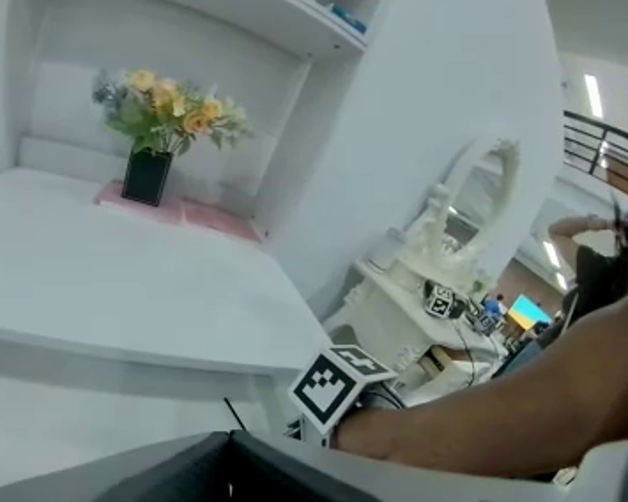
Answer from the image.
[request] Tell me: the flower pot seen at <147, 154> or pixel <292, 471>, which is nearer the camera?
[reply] pixel <292, 471>
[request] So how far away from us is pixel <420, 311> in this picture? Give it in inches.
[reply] 38.3
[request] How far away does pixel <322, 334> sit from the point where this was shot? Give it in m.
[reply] 0.446
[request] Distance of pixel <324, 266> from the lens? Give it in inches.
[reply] 44.1
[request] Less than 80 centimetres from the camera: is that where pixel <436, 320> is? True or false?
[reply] False
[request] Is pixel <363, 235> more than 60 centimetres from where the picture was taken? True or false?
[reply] True
